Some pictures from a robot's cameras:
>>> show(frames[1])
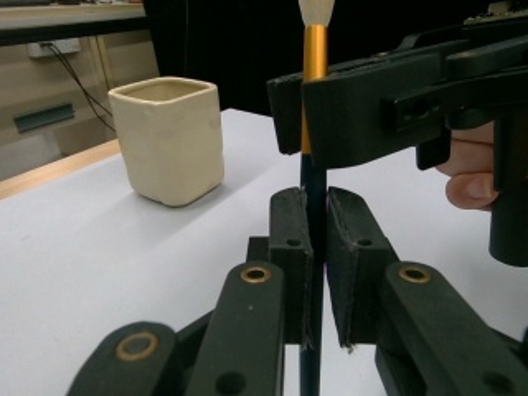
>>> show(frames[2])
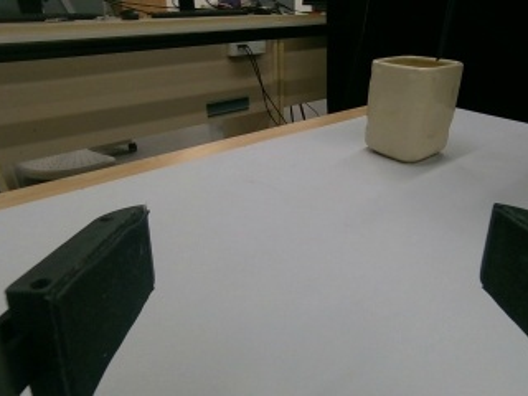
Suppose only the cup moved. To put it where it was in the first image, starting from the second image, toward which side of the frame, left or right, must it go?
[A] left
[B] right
[A] left
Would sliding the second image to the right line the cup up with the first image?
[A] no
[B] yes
[A] no
